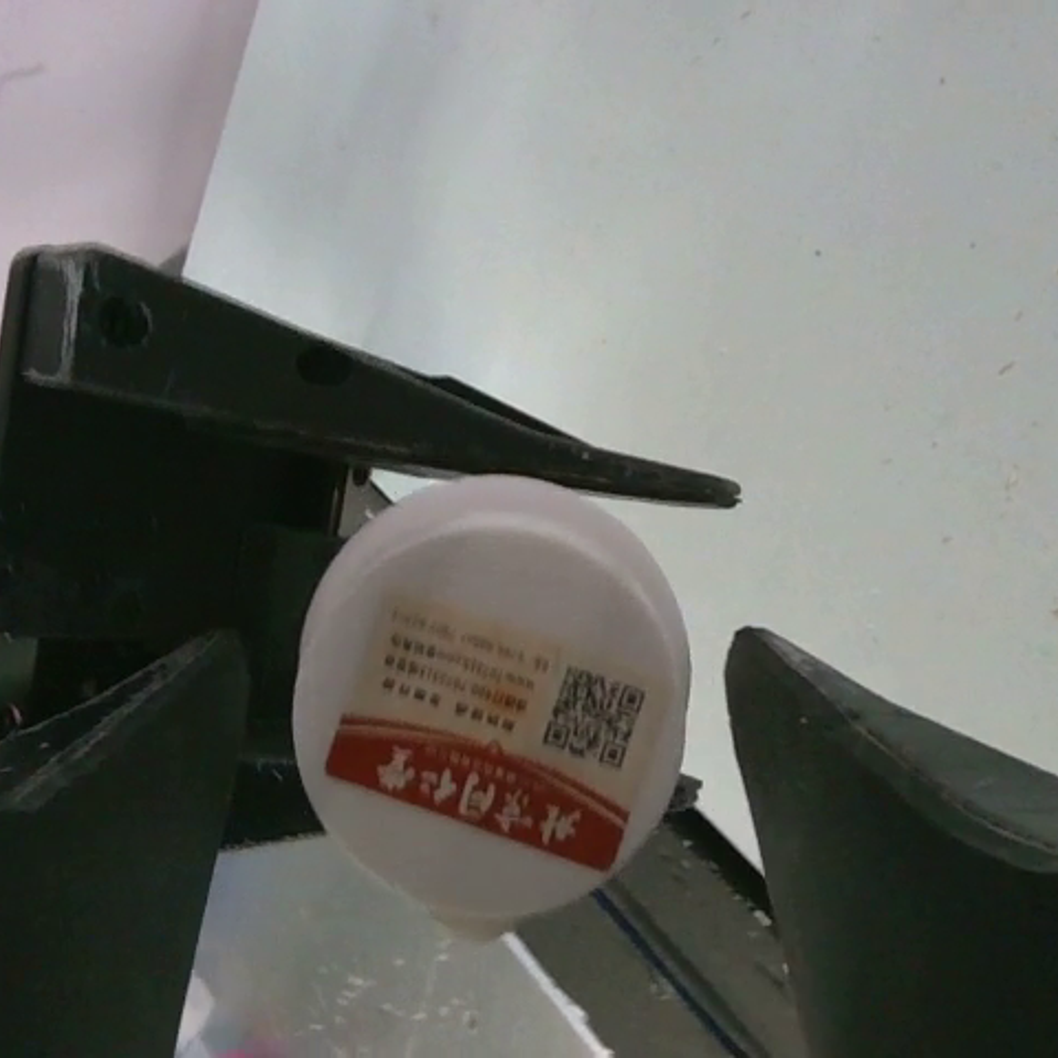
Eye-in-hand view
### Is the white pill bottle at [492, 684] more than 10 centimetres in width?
No

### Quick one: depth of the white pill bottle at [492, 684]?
11.8 centimetres

